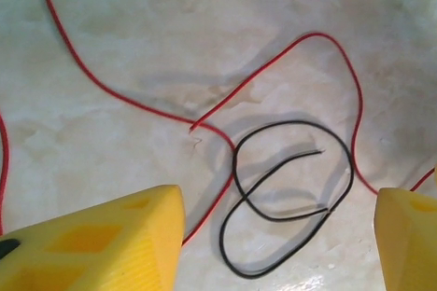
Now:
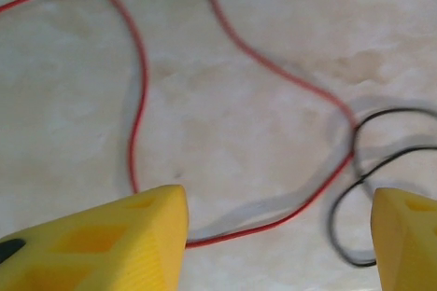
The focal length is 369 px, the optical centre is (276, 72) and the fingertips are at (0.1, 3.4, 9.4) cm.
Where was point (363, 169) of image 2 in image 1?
[246, 187]
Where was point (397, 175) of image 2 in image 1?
[280, 185]
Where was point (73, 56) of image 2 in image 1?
out of view
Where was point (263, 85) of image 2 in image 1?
[137, 126]
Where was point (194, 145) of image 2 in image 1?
[69, 200]
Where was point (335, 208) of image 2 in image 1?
[224, 227]
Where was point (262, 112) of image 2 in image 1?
[139, 152]
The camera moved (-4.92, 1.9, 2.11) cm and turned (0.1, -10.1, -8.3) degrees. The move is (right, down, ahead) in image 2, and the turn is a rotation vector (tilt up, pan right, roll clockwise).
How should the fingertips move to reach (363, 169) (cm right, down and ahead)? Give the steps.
Match in image 1: (246, 187)
Lens distortion: small
Without the rotation = (246, 187) rotated by (-0.1, 10.1, 8.3) degrees = (295, 187)
Disparity in x = 295 − 363 = -68 px
Pixels from centre = 295 − 276 = 19 px
Depth = (focal length × move right − pixels from centre × move ahead) ÷ disparity = (369 × (-4.92) − 19 × 2.11) ÷ (-68) = (-1815.48 − 40.09) ÷ (-68) = -1855.57 ÷ (-68) = 27.3 cm
Right of the camera = (x − centre x) × depth ÷ focal length = (363 − 276) × 27.3 ÷ 369 = 6.4 cm
Down from the camera = (y − centre y) × depth ÷ focal length = (169 − 72) × 27.3 ÷ 369 = 7.2 cm
From the fingertips = (right, down, depth) − fingertips = (6.4, 7.2, 27.3) − (0.1, 3.4, 9.4) = (6.3, 3.8, 17.9) cm
If I closed now, would that point be between the fingertips? no
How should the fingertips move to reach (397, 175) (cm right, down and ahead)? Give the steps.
Match in image 1: (280, 185)
Lens distortion: small
Without the rotation = (280, 185) rotated by (-0.1, 10.1, 8.3) degrees = (329, 191)
Disparity in x = 329 − 397 = -68 px
Pixels from centre = 329 − 276 = 53 px
Depth = (focal length × move right − pixels from centre × move ahead) ÷ disparity = (369 × (-4.92) − 53 × 2.11) ÷ (-68) = (-1815.48 − 111.83) ÷ (-68) = -1927.31 ÷ (-68) = 28.3 cm
Right of the camera ≈ 9.4 cm
Down from the camera ≈ 8.1 cm
From the fingertips = (right, down, depth) − fingertips = (9.4, 8.1, 28.3) − (0.1, 3.4, 9.4) = (9.3, 4.7, 18.9) cm
If I closed now, would that point be between the fingertips? no
